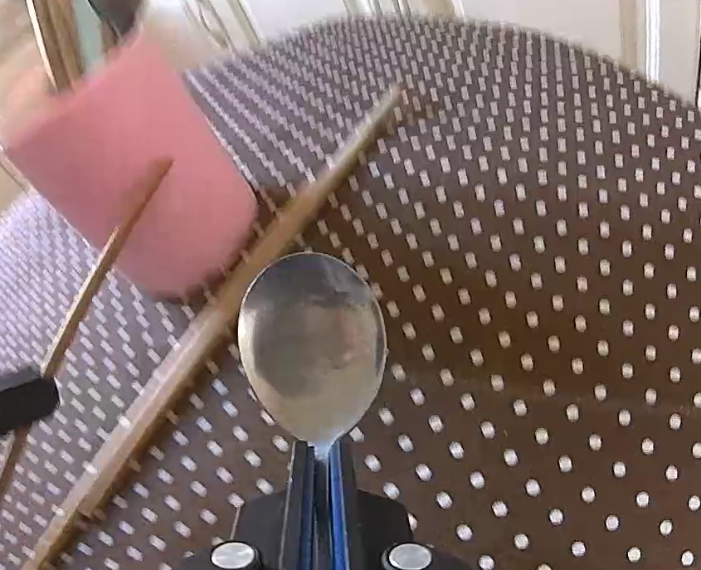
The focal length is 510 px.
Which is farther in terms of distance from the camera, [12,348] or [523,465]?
[12,348]

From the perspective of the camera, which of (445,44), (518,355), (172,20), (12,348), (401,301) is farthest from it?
(172,20)

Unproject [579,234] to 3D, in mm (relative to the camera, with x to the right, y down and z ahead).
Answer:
(90, -21, 187)

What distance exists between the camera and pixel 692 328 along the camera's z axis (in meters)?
0.150

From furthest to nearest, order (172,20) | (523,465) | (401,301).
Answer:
(172,20), (401,301), (523,465)

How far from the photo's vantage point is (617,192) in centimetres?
19.3

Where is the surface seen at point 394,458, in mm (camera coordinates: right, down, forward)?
(15, 55, 158)

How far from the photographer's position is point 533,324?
0.174m

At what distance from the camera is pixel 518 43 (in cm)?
28.4

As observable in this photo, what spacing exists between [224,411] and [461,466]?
0.093 m

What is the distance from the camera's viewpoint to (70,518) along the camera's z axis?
6.89 inches

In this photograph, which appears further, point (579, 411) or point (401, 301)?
point (401, 301)

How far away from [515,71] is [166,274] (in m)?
0.219

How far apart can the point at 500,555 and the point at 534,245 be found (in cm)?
11.7

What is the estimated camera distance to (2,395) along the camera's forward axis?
143mm

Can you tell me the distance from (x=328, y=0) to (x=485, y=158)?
63.1cm

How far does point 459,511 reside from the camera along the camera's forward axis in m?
0.141

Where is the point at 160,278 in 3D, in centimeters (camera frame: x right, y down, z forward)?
(-9.1, -0.4, 23.5)

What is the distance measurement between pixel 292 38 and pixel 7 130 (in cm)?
26.1

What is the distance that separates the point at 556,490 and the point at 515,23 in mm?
610

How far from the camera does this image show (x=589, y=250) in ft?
0.596

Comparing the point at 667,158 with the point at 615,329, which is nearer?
the point at 615,329

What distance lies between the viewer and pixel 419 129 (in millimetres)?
255
